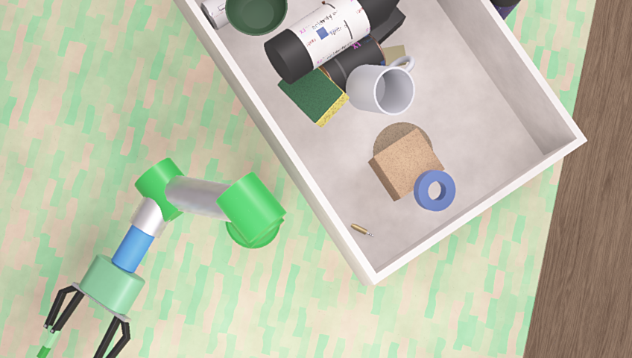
how much further is point (x=567, y=171) than the box at (x=404, y=164) from the cam
I need it in metres. around 0.96 metres
I'd like the distance from the camera to the sponge at (x=316, y=96). I need it in metres. around 1.38 metres
What distance is there between the bowl at (x=256, y=15) and point (x=510, y=85)? I need it in metres. around 0.44 metres
I'd like to know which is nearer the camera: point (x=233, y=22) or point (x=624, y=24). point (x=233, y=22)
I'd like the distance from the camera to the bowl at (x=256, y=15). I need it in metres. around 1.49 metres
Point (x=510, y=85) is how far from the camera? I need it in metres. around 1.48 metres
Tell me the distance between the camera and point (x=275, y=139). I need it in metres. around 1.38 metres
